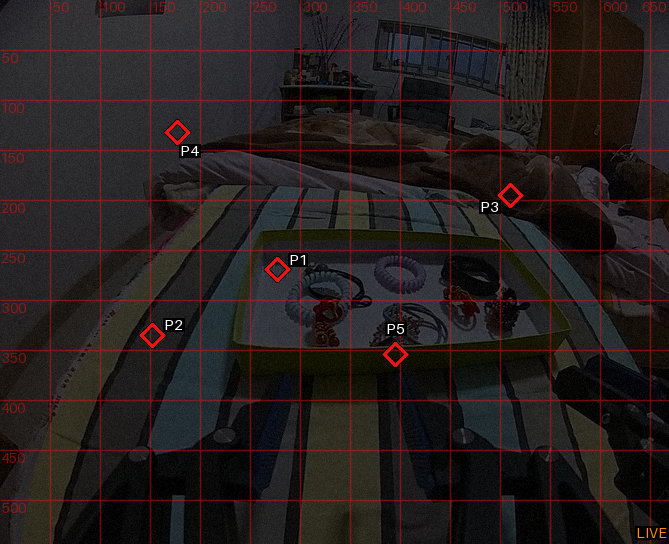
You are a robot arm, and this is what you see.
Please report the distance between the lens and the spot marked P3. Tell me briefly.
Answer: That's 24 inches.
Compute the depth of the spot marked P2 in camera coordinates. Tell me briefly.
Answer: Estimated at 8 inches.
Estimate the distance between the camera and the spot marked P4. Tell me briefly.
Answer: Close to 50 inches.
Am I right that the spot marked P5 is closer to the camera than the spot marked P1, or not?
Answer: yep
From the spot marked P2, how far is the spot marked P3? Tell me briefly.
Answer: Approximately 29 inches.
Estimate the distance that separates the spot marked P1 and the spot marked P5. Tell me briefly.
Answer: That's roughly 6 inches.
